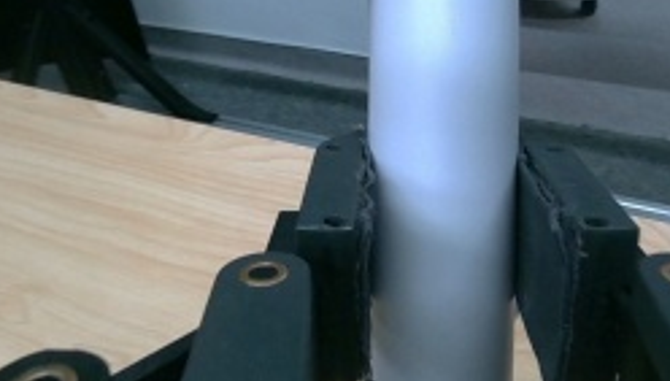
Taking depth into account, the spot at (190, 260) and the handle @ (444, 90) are 31.0 centimeters apart.
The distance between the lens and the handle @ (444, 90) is 8.6 centimeters.
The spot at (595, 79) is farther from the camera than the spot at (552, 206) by 133.7 centimeters.
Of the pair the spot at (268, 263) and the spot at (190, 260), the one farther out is the spot at (190, 260).
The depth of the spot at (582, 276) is 7.1 centimeters.
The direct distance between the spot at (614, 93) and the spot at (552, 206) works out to 146.8 centimeters.
